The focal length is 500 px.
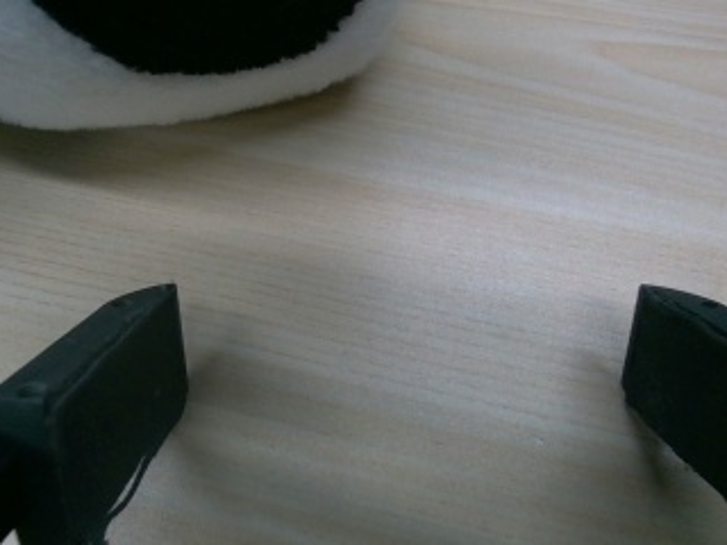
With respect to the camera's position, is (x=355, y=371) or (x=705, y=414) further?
(x=355, y=371)

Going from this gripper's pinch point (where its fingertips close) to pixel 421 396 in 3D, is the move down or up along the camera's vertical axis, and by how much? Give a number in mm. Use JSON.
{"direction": "down", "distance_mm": 18}

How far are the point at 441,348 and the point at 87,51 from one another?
82 mm

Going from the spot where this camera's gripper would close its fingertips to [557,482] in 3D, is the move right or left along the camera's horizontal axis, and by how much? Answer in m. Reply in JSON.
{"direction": "right", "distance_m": 0.028}

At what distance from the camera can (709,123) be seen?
134mm

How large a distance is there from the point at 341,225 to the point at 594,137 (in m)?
0.072

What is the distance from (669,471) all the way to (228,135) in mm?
125

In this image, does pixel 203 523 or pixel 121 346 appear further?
pixel 203 523

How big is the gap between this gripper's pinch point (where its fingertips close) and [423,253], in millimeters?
12

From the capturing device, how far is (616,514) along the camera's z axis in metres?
0.089

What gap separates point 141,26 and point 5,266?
2.81 inches

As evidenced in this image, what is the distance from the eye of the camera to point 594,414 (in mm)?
97

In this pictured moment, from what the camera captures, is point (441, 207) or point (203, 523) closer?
point (203, 523)

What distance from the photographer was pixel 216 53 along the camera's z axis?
3.31 inches

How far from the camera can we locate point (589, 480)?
9.2 centimetres

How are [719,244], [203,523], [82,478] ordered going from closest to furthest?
[82,478] < [203,523] < [719,244]

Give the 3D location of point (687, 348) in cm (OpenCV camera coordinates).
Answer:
(4.8, 1.1, 7.3)

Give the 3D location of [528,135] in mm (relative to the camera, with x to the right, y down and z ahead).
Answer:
(44, -37, 131)

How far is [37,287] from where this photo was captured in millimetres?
110

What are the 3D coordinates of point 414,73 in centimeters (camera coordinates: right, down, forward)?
(1.5, -5.7, 14.2)

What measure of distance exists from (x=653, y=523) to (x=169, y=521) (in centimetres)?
8.7

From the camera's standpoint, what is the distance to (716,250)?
11.5cm

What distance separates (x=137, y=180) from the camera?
0.124 meters

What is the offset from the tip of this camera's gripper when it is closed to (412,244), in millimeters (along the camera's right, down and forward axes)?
(3, -13, 3)

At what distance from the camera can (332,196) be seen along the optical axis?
0.399 ft

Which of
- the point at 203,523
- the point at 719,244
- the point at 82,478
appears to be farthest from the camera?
the point at 719,244
